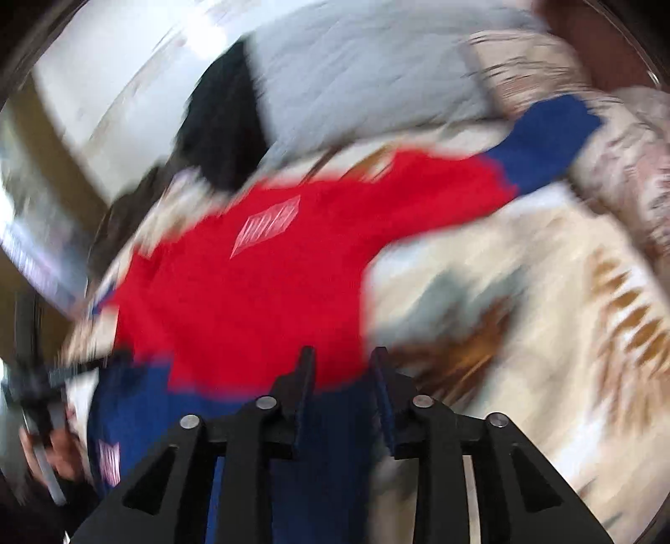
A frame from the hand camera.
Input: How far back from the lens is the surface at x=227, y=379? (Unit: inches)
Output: 7.0 in.
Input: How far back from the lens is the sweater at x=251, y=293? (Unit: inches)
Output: 9.3 in.
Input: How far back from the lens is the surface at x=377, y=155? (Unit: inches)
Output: 13.9 in.
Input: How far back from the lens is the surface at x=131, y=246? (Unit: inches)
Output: 22.7 in.
